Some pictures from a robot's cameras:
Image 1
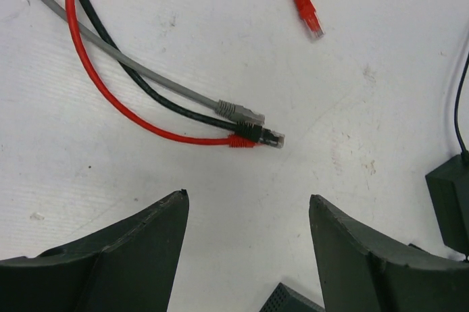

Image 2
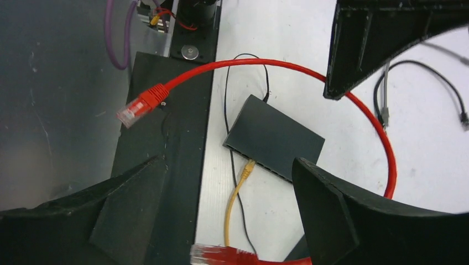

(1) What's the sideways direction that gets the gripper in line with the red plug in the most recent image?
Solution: left
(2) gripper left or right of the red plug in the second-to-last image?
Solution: left
